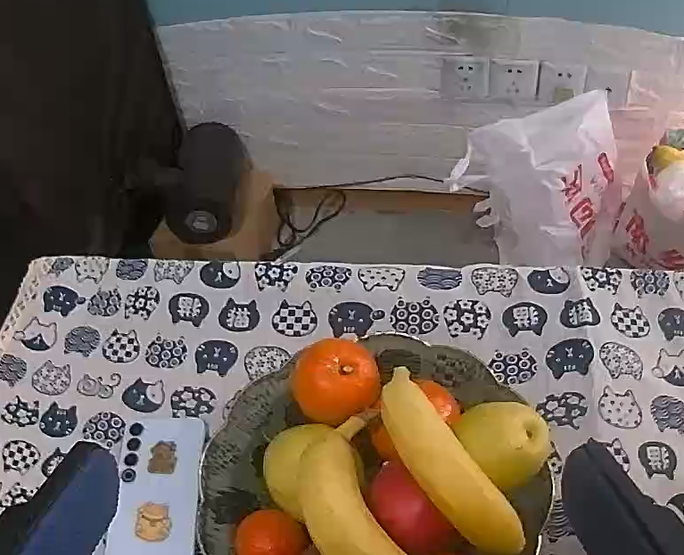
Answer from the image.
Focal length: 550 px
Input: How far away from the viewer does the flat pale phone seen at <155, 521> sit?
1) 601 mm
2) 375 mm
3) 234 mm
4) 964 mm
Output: 2
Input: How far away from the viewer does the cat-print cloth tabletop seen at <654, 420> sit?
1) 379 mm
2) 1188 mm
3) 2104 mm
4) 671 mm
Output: 1
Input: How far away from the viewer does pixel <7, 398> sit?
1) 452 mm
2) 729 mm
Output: 1
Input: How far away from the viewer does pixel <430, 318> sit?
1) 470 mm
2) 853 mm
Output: 1
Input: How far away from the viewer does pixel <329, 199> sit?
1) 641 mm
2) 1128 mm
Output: 2
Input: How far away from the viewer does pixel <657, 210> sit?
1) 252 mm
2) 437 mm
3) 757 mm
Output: 3
